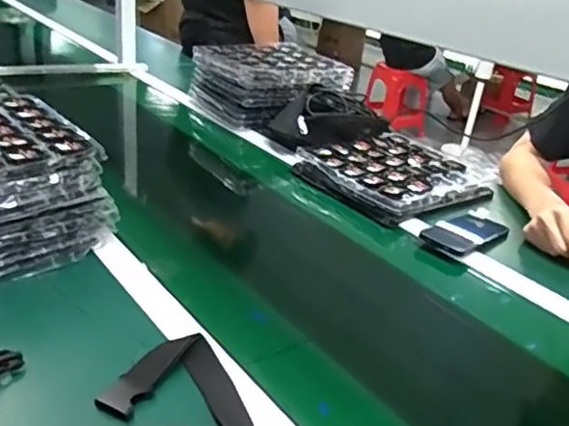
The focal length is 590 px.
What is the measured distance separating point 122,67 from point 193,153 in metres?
0.325

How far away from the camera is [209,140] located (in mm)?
1385

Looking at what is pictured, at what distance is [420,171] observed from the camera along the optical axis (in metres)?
1.067

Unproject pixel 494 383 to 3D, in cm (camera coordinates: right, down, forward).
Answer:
(43.9, 35.6, 123.1)

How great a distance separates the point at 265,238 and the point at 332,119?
142.1cm

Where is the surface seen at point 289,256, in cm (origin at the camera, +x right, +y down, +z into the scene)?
(2.3, 19.0, 254.3)

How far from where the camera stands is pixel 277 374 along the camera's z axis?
615 mm

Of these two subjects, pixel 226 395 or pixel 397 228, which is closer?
pixel 226 395

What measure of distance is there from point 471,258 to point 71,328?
21.50 inches

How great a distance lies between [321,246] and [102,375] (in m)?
1.903

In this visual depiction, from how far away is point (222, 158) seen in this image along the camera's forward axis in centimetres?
134.4

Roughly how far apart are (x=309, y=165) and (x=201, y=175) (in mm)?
1027

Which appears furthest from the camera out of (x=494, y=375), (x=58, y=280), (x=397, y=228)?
(x=494, y=375)

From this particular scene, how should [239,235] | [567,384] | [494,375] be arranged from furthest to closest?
[239,235]
[494,375]
[567,384]

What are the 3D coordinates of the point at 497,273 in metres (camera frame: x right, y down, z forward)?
(0.304, 0.086, 0.843)

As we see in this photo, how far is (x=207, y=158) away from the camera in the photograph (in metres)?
1.431

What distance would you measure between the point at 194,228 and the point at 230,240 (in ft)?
0.434

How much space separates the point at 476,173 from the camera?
110.5 cm

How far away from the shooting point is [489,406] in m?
1.223

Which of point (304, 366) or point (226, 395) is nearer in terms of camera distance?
point (226, 395)

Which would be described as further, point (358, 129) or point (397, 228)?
point (358, 129)

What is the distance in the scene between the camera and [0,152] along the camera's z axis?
2.297 ft

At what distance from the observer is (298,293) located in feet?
8.332
